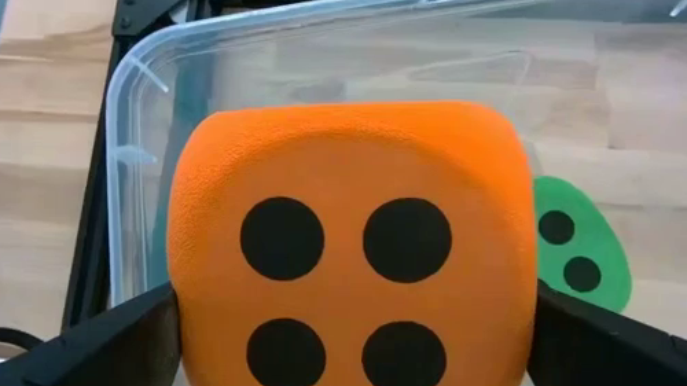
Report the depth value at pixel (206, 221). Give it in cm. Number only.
8.7
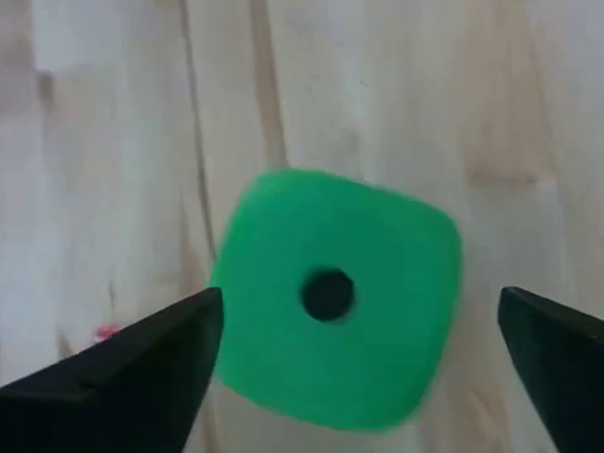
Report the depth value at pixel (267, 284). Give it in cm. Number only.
12.8
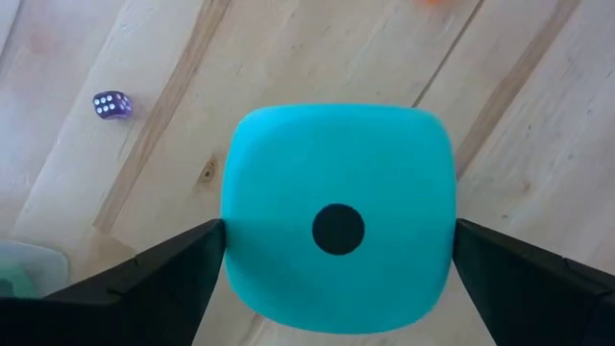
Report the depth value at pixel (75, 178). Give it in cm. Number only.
19.0
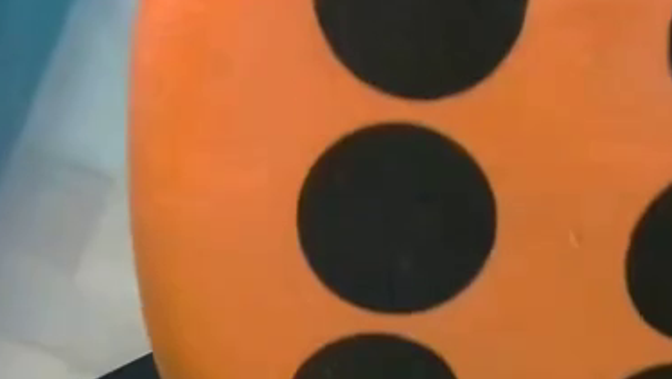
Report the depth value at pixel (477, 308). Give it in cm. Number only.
5.6
